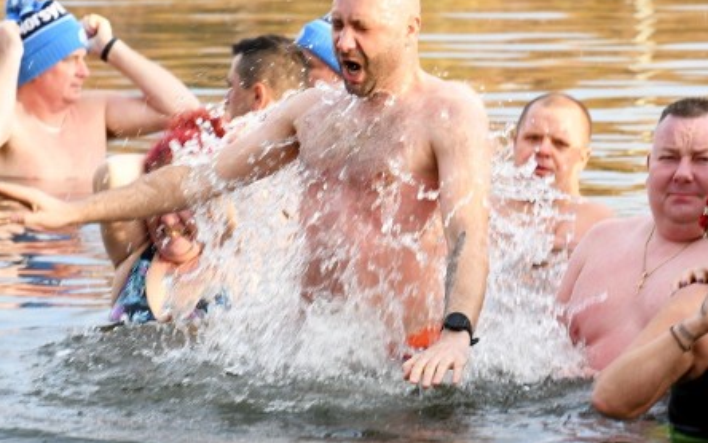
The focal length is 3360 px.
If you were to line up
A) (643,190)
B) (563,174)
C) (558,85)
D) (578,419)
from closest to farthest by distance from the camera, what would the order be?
(578,419)
(563,174)
(643,190)
(558,85)

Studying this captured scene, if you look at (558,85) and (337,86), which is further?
(558,85)

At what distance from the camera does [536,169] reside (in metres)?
14.9

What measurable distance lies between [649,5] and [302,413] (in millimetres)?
20526

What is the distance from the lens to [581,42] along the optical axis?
28.3 metres

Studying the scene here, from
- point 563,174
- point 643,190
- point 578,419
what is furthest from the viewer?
point 643,190

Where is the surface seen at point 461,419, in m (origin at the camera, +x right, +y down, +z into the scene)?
(0.39, 0.73, 12.33)

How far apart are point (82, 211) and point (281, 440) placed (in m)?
1.43

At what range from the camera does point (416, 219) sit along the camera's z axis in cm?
1254

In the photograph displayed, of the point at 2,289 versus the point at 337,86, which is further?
the point at 2,289

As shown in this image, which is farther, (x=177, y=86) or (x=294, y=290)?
(x=177, y=86)

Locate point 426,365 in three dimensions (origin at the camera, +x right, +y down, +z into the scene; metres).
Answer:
(0.24, 0.48, 11.09)

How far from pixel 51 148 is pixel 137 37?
9486mm

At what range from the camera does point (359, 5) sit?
474 inches

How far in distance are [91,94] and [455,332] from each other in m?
9.35

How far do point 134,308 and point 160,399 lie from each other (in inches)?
50.7

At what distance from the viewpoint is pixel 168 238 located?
1391 cm

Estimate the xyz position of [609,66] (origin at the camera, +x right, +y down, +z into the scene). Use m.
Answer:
(1.99, -1.21, 26.05)

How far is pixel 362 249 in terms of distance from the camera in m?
12.7

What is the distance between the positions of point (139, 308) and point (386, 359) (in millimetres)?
1514

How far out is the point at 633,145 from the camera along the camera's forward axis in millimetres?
20975

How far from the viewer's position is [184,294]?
13.9 m

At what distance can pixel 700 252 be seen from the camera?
42.0 feet
